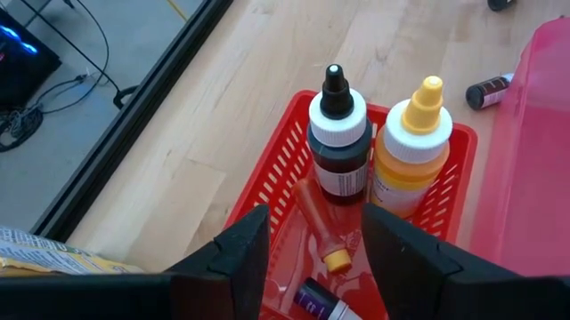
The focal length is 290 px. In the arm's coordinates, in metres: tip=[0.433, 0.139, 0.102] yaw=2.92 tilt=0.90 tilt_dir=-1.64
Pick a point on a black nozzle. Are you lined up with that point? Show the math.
Black nozzle: at (337, 98)
Spot straight below the gripper: (329, 259)
Offset right in the image ≈ 0.014 m
Offset up in the image ≈ 0.047 m
Image right, in the arm's axes = (cos(yaw), sin(yaw)) = (cos(2.92), sin(2.92)) = (-0.976, 0.220)
Image up, in the arm's axes = (-sin(yaw), cos(yaw)) = (-0.220, -0.976)
Move = offset right × image right + offset up × image up = 0.014 × (-0.976, 0.220) + 0.047 × (-0.220, -0.976) = (-0.024, -0.043) m
Target = tip + move = (0.433, 0.139) + (-0.024, -0.043) = (0.409, 0.096) m
Distance to move = √((-0.024)² + (-0.043)²) = 0.049 m
Lined up (within 0.02 m)? 0.049 ≥ 0.02, so no
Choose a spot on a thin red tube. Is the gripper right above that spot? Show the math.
Thin red tube: at (320, 225)
Spot straight below the gripper: (329, 259)
Offset right in the image ≈ -0.004 m
Offset up in the image ≈ 0.023 m
Image right, in the arm's axes = (cos(yaw), sin(yaw)) = (cos(2.92), sin(2.92)) = (-0.976, 0.220)
Image up, in the arm's axes = (-sin(yaw), cos(yaw)) = (-0.220, -0.976)
Move = offset right × image right + offset up × image up = -0.004 × (-0.976, 0.220) + 0.023 × (-0.220, -0.976) = (-0.001, -0.023) m
Target = tip + move = (0.433, 0.139) + (-0.001, -0.023) = (0.432, 0.116) m
Distance to move = √((-0.001)² + (-0.023)²) = 0.023 m
Lined up (within 0.02 m)? 0.023 ≥ 0.02, so no
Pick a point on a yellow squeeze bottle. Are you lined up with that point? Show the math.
Yellow squeeze bottle: at (411, 147)
Spot straight below the gripper: (329, 259)
Offset right in the image ≈ 0.042 m
Offset up in the image ≈ 0.027 m
Image right, in the arm's axes = (cos(yaw), sin(yaw)) = (cos(2.92), sin(2.92)) = (-0.976, 0.220)
Image up, in the arm's axes = (-sin(yaw), cos(yaw)) = (-0.220, -0.976)
Move = offset right × image right + offset up × image up = 0.042 × (-0.976, 0.220) + 0.027 × (-0.220, -0.976) = (-0.047, -0.017) m
Target = tip + move = (0.433, 0.139) + (-0.047, -0.017) = (0.386, 0.122) m
Distance to move = √((-0.047)² + (-0.017)²) = 0.050 m
Lined up (within 0.02 m)? 0.050 ≥ 0.02, so no
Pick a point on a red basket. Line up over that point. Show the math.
Red basket: at (285, 164)
Spot straight below the gripper: (329, 259)
Offset right in the image ≈ -0.024 m
Offset up in the image ≈ 0.061 m
Image right, in the arm's axes = (cos(yaw), sin(yaw)) = (cos(2.92), sin(2.92)) = (-0.976, 0.220)
Image up, in the arm's axes = (-sin(yaw), cos(yaw)) = (-0.220, -0.976)
Move = offset right × image right + offset up × image up = -0.024 × (-0.976, 0.220) + 0.061 × (-0.220, -0.976) = (0.010, -0.065) m
Target = tip + move = (0.433, 0.139) + (0.010, -0.065) = (0.443, 0.074) m
Distance to move = √(0.010² + (-0.065)²) = 0.066 m
Lined up before the move (within 0.02 m)? 0.066 ≥ 0.02, so no
